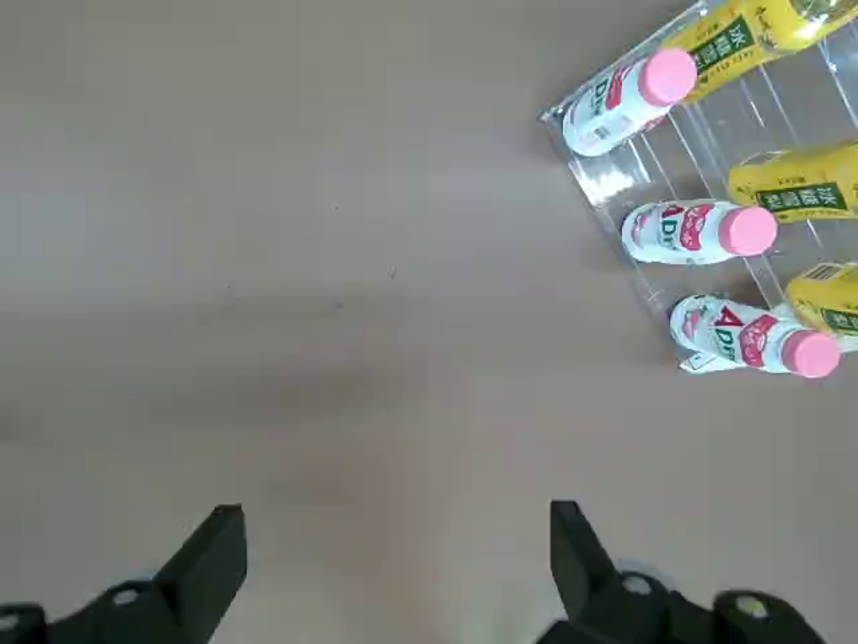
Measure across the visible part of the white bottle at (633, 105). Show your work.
Real size ≈ 5.5 cm
Endpoints: (613, 73), (646, 126)
Size in pixels = √((646 − 613)² + (126 − 73)²) = 62 px
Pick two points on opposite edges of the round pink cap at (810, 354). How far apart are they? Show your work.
Real size ≈ 3.8 cm
Endpoints: (804, 375), (818, 331)
Size in pixels = √((818 − 804)² + (375 − 331)²) = 46 px
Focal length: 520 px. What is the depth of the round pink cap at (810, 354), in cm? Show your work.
Distance from the camera = focal length × real size / size in pixels = 520 × 3.8 / 46 = 43.0 cm
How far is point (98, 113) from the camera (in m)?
0.568
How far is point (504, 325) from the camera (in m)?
0.622
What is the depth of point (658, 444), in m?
0.653
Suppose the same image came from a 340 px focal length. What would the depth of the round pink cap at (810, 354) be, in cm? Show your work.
Distance from the camera = focal length × real size / size in pixels = 340 × 3.8 / 46 = 28.1 cm
